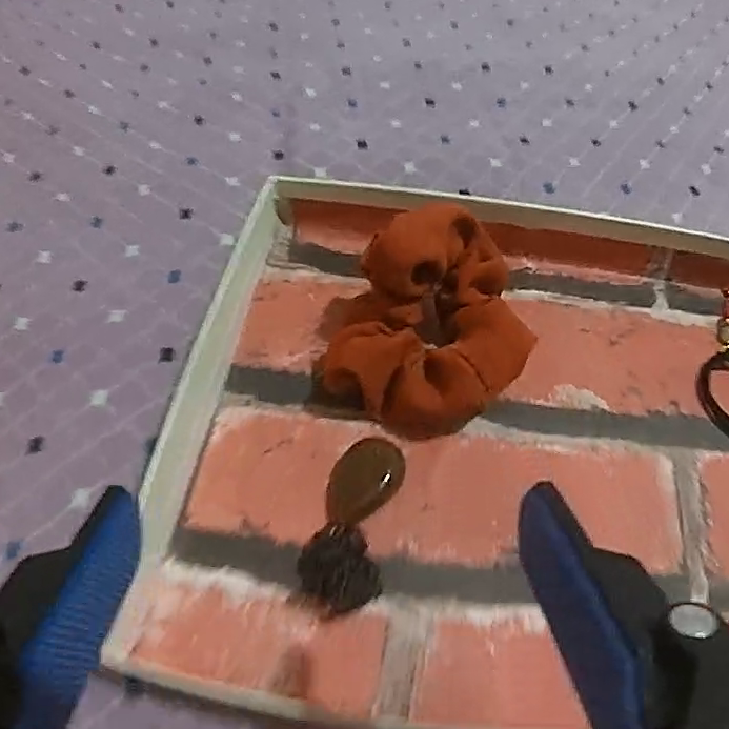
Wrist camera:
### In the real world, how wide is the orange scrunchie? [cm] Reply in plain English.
It measures about 7.1 cm.

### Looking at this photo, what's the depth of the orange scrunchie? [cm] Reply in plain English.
The depth is 25.4 cm.

